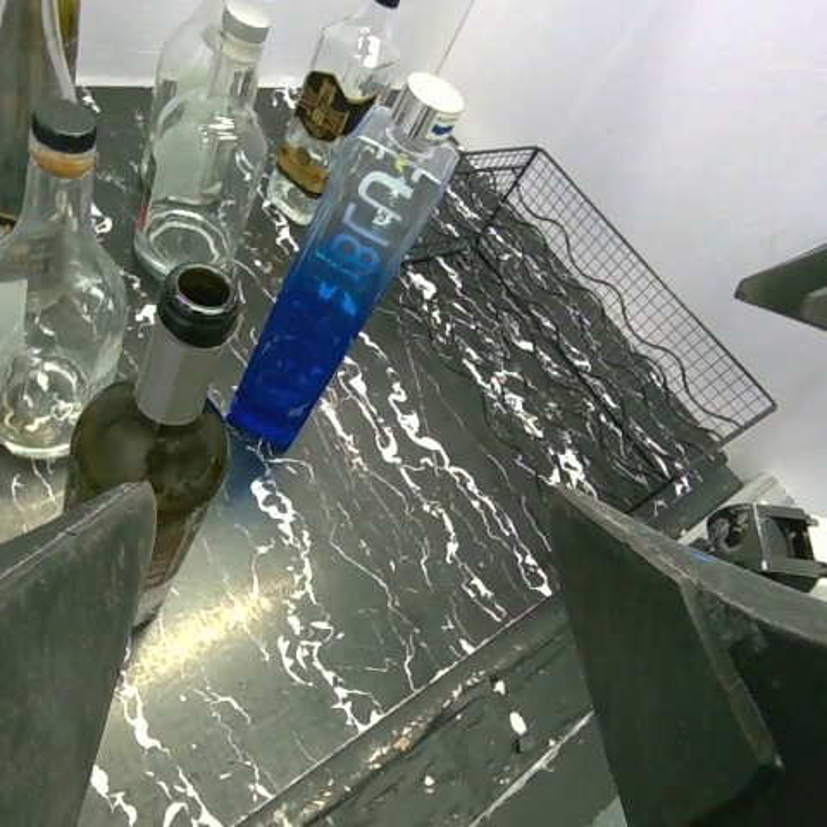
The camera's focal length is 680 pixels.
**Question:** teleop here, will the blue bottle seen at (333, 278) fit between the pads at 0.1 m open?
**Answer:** Yep

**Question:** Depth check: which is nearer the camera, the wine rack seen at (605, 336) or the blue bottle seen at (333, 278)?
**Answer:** The blue bottle

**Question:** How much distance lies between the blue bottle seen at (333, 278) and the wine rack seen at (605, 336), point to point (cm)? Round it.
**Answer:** 55 cm

